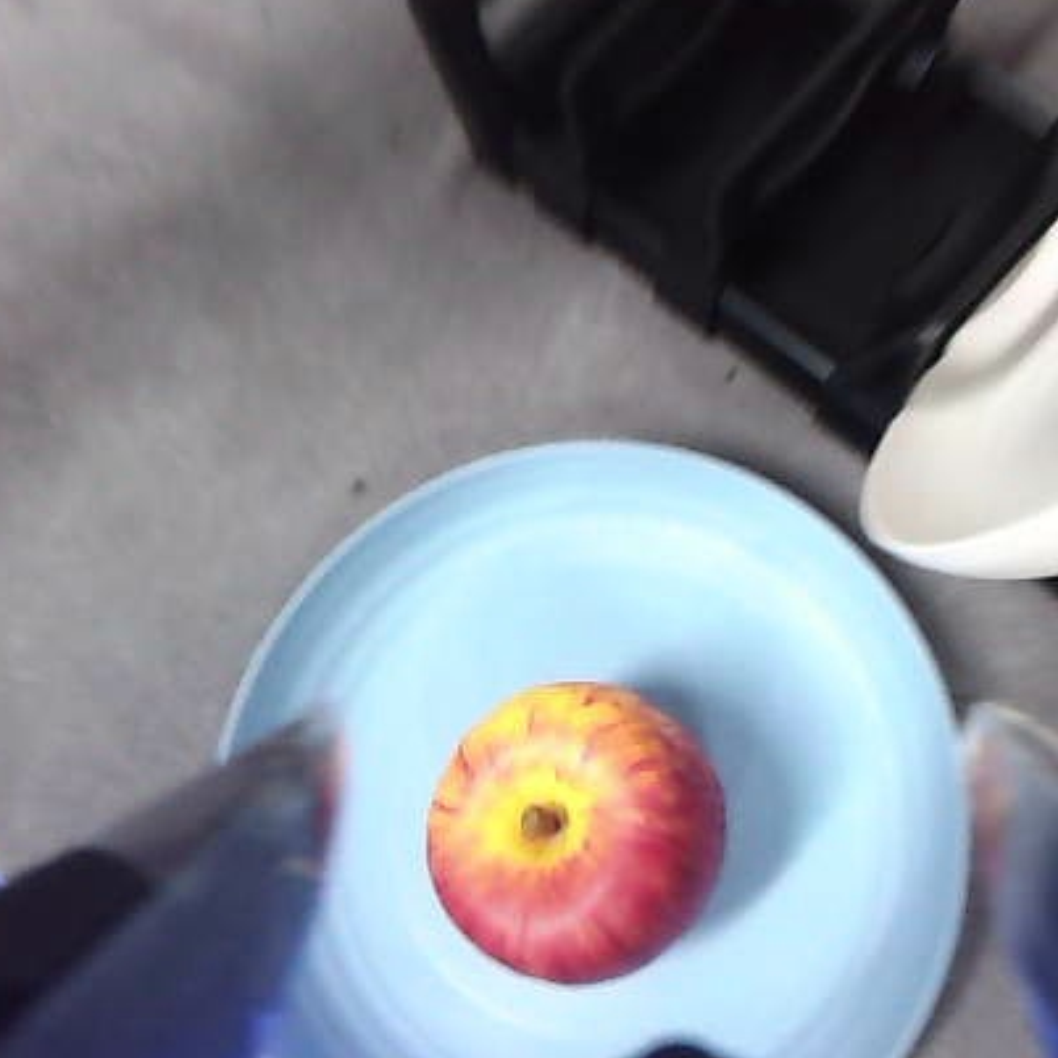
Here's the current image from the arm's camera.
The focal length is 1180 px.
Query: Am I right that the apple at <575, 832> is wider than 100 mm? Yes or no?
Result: No
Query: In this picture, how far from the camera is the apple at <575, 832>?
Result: Approximately 264 mm
